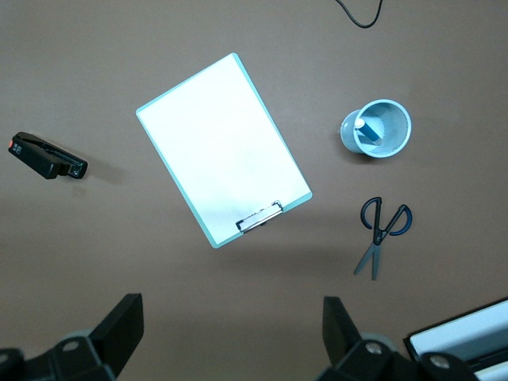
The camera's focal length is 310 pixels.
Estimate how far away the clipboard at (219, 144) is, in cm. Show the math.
Physical size ~ 30.8 cm
Edge pixels: (184, 81), (263, 223)
Size in the image = sqrt((263 - 184)**2 + (223 - 81)**2) = 162 px
Distance from the camera = focal length * physical size / size in the image = 310 * 30.8 / 162 = 58.9 cm
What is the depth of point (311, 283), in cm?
61.1
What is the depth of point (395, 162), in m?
0.575
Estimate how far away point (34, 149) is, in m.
0.533
